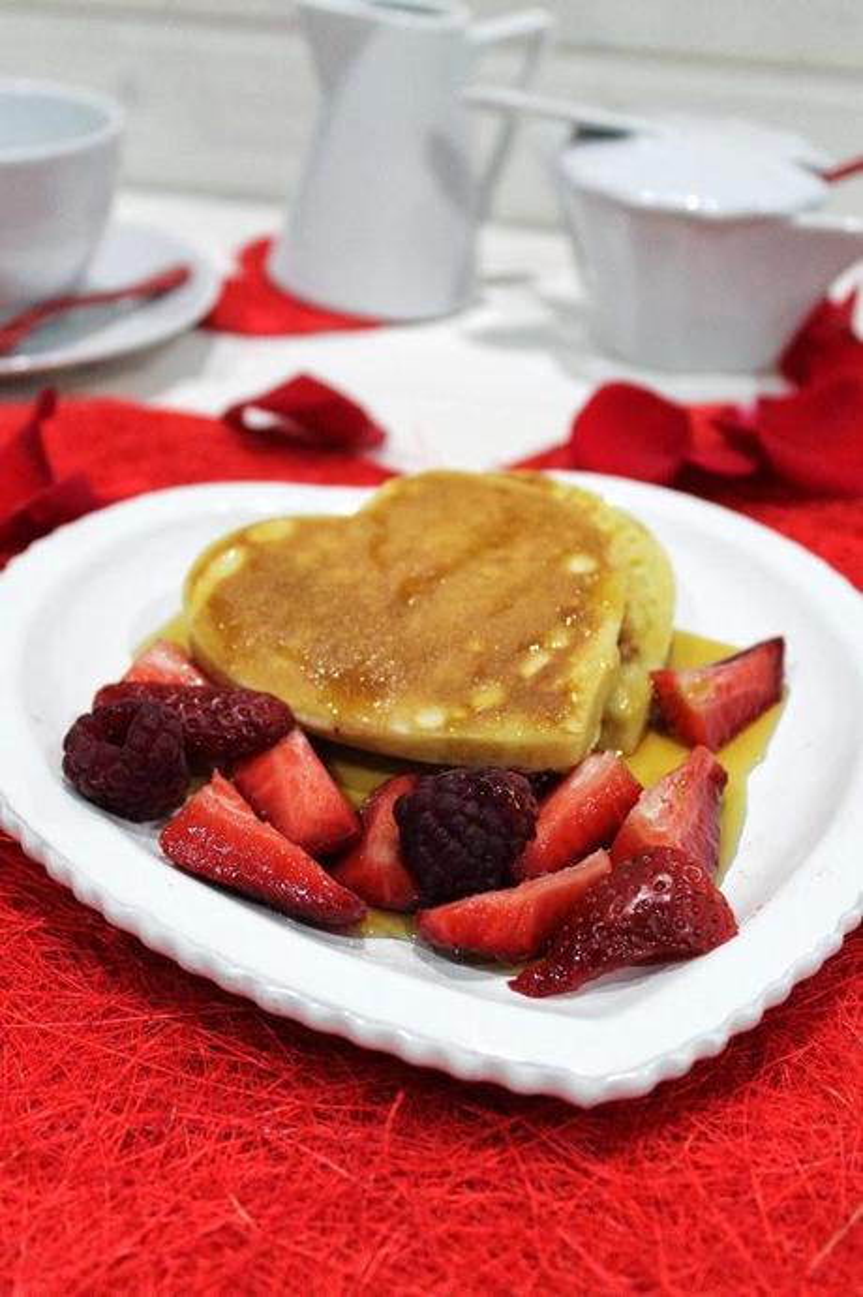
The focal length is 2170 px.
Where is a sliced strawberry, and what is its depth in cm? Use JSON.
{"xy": [633, 924], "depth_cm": 36.2}
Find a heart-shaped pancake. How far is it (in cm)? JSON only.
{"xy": [441, 620], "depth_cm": 42.6}
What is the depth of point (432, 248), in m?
0.638
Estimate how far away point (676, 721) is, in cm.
42.9
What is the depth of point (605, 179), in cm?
58.6
